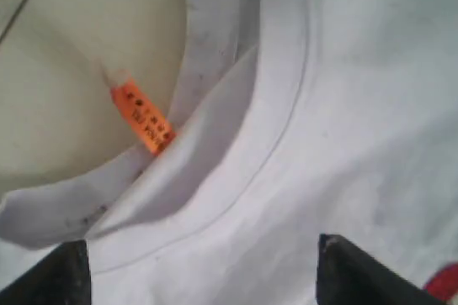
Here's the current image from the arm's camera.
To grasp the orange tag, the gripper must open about 1.3 cm.
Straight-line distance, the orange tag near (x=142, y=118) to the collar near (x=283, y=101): 6.4 cm.
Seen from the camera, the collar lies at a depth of 18.7 cm.
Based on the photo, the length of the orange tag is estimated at 3.4 cm.
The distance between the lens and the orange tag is 18.0 cm.
